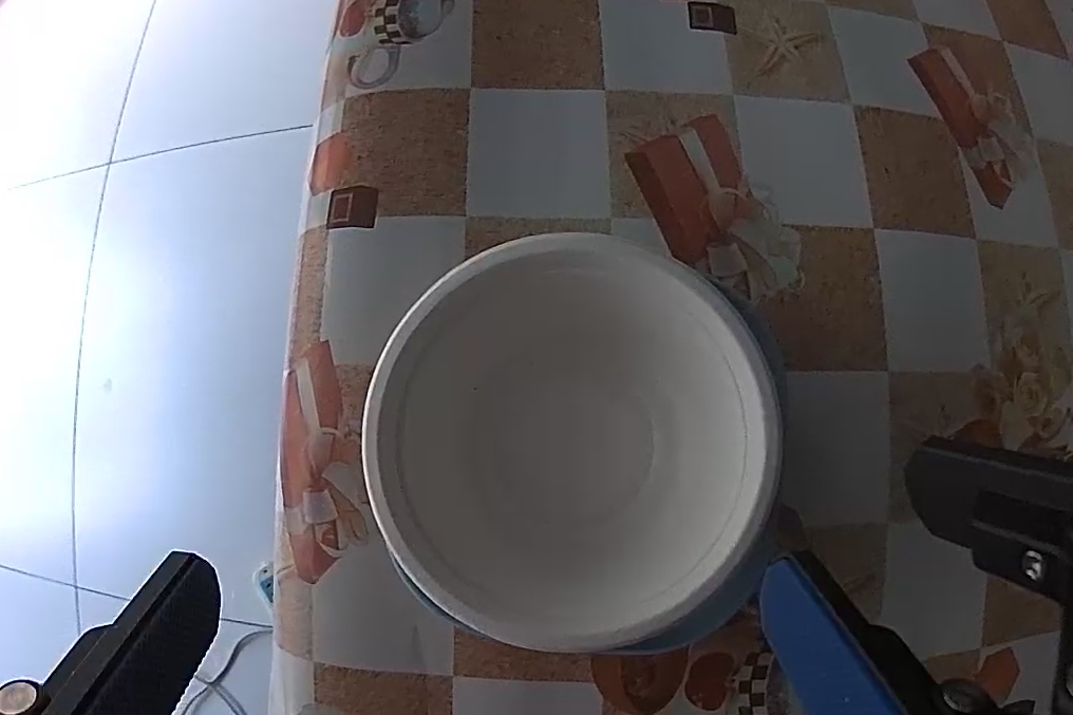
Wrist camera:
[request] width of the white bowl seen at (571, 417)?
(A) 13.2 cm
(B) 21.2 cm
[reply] A
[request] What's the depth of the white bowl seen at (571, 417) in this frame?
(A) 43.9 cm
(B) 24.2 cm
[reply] B
